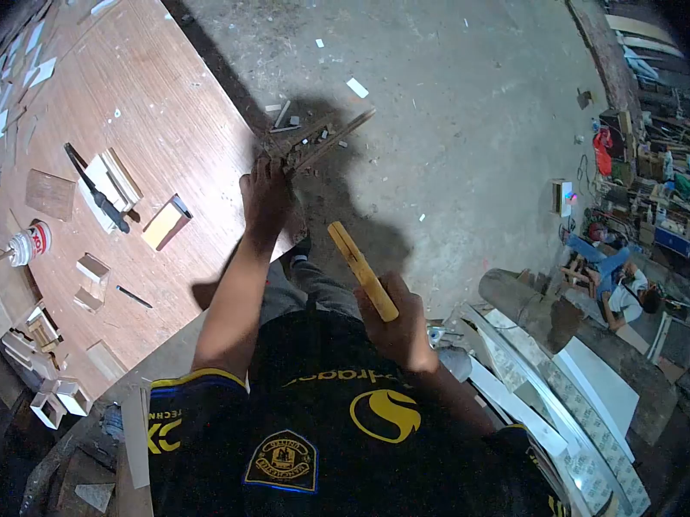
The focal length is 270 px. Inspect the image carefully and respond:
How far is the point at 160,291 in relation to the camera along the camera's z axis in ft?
1.574

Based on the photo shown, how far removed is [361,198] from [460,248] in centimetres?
76.7

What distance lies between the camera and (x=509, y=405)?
153.8cm

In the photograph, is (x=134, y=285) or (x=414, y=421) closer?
(x=414, y=421)

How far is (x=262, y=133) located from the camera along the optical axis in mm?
1070

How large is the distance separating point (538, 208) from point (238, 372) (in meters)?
2.466

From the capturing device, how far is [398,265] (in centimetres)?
149.9

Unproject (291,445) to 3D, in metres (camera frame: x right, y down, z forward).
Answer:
(-0.047, 0.168, 0.193)

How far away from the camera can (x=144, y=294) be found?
0.469 m

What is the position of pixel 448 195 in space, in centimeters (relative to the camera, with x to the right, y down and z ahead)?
(61.6, -37.3, 146.0)

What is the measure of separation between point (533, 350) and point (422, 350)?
220.0 centimetres

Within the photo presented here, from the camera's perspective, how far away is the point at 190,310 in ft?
1.688

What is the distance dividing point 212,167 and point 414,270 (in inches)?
51.93

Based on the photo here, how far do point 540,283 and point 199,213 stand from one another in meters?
2.629

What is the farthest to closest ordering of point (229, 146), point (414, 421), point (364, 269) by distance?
point (229, 146), point (364, 269), point (414, 421)

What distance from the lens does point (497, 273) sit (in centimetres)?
173.5

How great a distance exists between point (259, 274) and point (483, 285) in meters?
1.758

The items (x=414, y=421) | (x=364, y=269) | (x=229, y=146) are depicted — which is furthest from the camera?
(x=229, y=146)

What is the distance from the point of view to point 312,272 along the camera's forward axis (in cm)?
118.7

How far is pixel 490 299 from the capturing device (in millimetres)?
1679

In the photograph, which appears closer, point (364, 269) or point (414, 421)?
point (414, 421)

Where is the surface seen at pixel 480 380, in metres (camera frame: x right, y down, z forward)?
(1.103, 0.970, 1.769)
